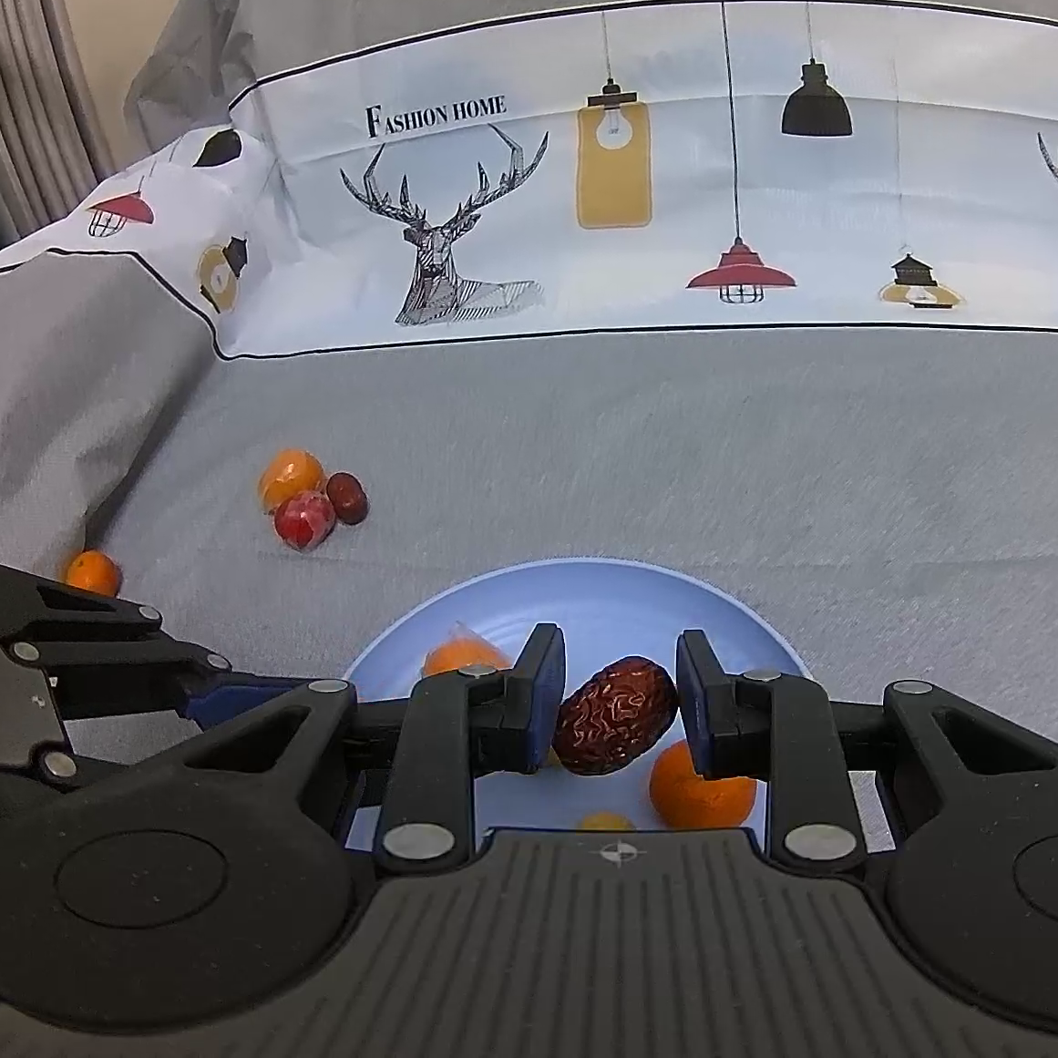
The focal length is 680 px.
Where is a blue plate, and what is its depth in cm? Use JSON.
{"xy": [609, 607], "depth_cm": 29.5}
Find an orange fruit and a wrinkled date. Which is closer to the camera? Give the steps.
Orange fruit: at (690, 800), depth ≈ 21.3 cm
Wrinkled date: at (614, 718), depth ≈ 12.9 cm
Compare the depths: 12.9 < 21.3
Closer to the camera: wrinkled date
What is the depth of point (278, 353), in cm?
52.1
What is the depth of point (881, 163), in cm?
48.6
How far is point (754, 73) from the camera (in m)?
0.475
